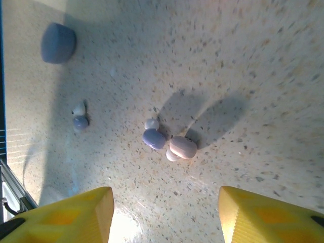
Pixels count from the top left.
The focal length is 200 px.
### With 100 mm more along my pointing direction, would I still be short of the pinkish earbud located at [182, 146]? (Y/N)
N.

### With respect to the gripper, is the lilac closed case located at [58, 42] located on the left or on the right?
I'm going with left.

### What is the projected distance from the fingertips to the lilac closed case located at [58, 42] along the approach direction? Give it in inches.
It's 7.4 in.

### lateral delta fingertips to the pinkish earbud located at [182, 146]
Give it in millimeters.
Should be 13 mm to the right.

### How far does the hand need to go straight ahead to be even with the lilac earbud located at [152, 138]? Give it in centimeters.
About 7.3 cm along the axis.

